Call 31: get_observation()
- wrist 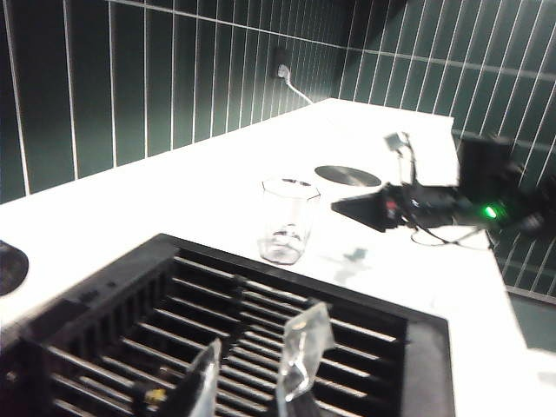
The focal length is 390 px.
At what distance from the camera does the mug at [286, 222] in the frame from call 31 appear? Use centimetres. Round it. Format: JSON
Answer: {"answer_cm": 52}
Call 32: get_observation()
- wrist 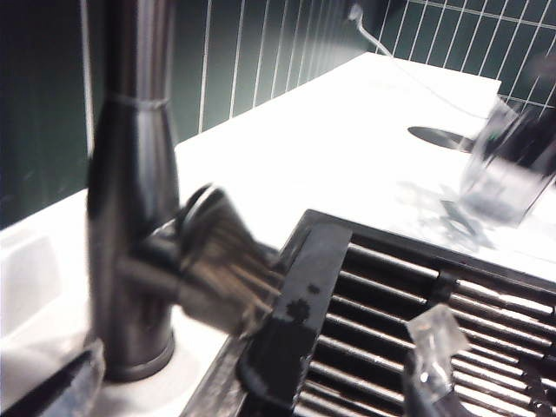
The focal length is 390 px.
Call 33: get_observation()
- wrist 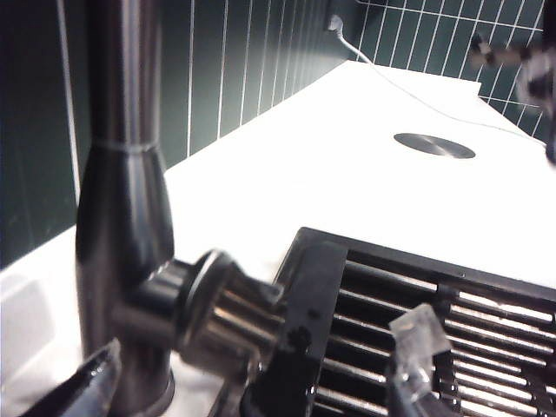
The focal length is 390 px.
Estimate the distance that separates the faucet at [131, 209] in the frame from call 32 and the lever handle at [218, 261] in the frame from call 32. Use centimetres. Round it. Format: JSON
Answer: {"answer_cm": 7}
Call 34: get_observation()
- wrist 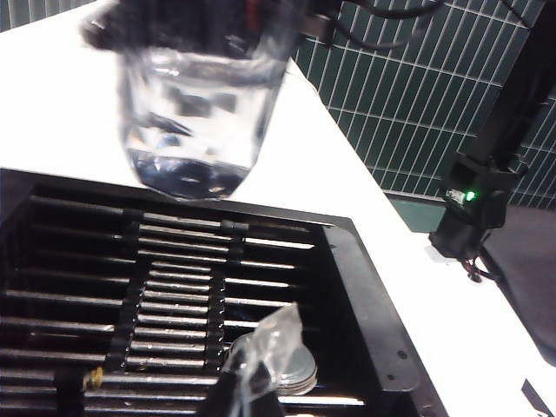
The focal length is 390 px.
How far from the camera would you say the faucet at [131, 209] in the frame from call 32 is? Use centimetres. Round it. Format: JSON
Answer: {"answer_cm": 17}
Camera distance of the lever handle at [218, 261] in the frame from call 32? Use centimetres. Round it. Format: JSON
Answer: {"answer_cm": 11}
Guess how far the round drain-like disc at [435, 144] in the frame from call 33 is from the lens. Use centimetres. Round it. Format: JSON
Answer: {"answer_cm": 84}
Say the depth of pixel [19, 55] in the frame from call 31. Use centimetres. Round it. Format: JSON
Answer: {"answer_cm": 44}
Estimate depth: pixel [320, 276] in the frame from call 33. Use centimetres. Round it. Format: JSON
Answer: {"answer_cm": 33}
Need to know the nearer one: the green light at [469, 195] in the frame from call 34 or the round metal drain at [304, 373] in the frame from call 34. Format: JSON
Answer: {"answer": "round metal drain"}
